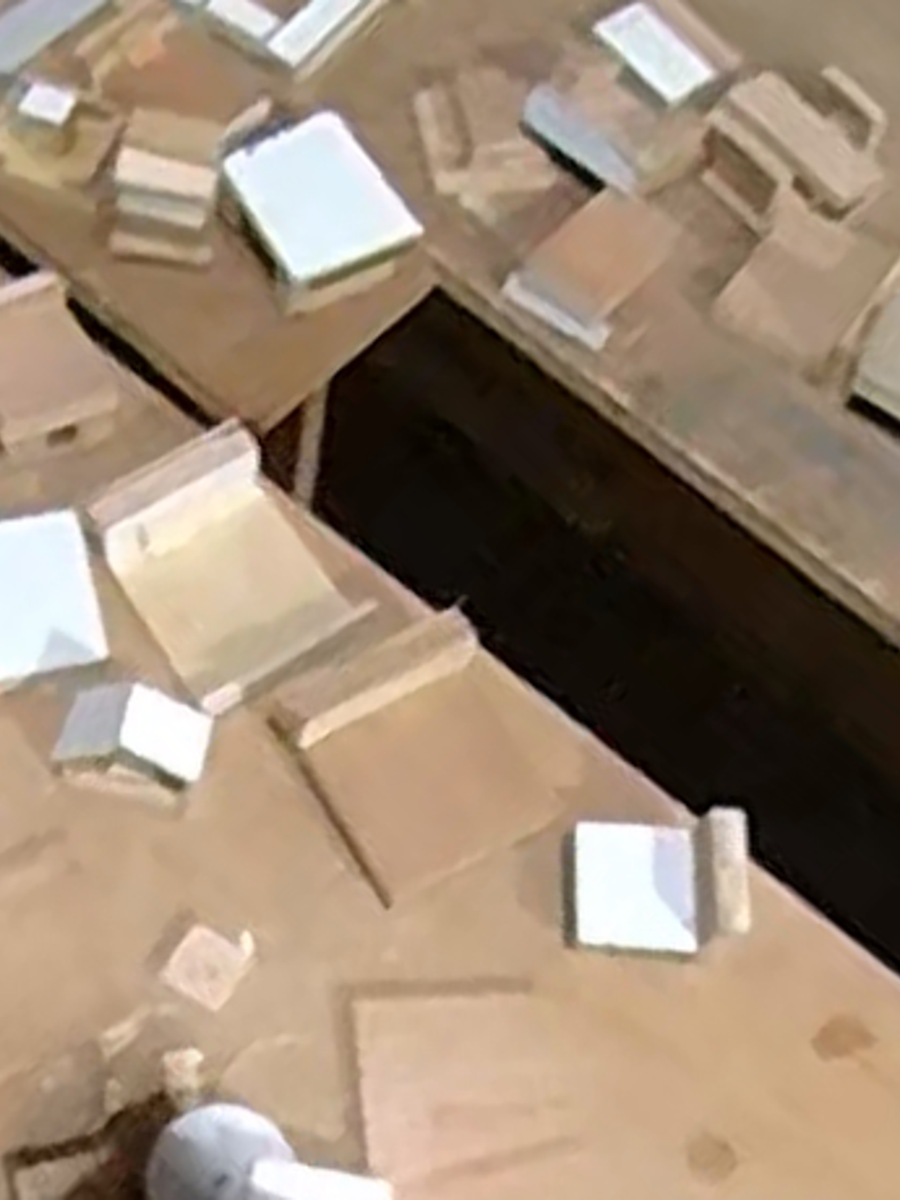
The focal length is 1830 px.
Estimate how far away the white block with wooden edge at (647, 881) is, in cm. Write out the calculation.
Opposite edges: (566, 881), (750, 881)
Real span ≈ 7.1 cm
Span in pixels = 750 - 566 = 184 px
Depth = focal length × real span / span in pixels = 1830 × 7.1 / 184 = 70.6 cm
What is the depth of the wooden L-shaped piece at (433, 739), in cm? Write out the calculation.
Opposite edges: (352, 656), (474, 864)
Real span ≈ 9.8 cm
Span in pixels = √((474 - 352)² + (864 - 656)²) = 241 px
Depth = focal length × real span / span in pixels = 1830 × 9.8 / 241 = 74.4 cm
